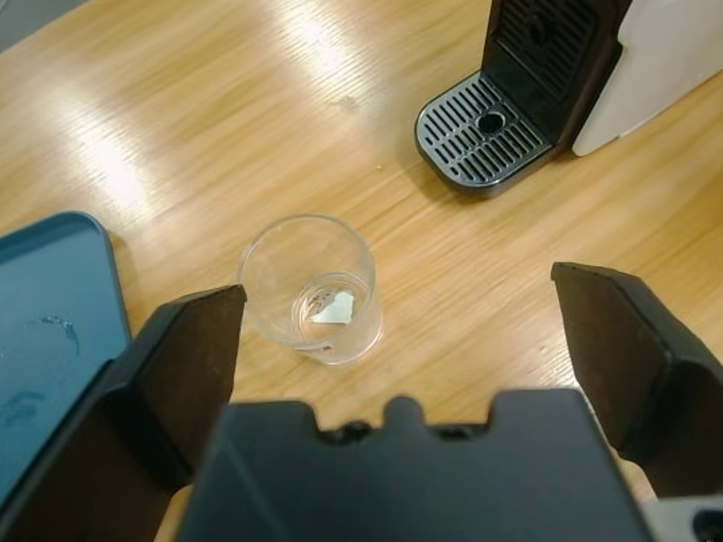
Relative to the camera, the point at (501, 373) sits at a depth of 25.3 cm.
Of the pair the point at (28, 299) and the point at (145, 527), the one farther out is the point at (28, 299).
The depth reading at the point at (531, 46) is 25.0 cm.
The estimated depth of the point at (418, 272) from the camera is 28.6 cm.
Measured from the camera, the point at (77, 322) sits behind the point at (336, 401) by 4.4 cm.
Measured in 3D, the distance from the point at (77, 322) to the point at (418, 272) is 25.0 cm.
